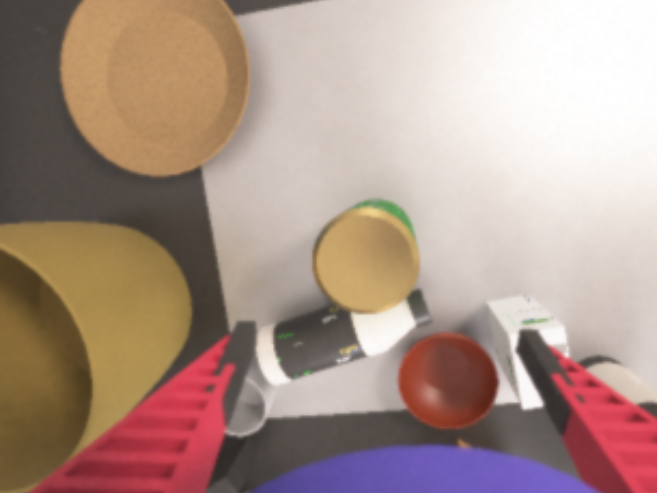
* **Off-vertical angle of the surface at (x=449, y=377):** 89°
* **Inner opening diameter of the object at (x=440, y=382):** 0.08 m
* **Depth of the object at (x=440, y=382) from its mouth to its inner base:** 0.03 m
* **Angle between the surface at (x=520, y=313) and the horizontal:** 90°
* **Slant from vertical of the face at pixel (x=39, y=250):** 0°
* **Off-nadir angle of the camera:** 13°
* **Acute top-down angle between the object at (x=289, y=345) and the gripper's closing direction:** 22°
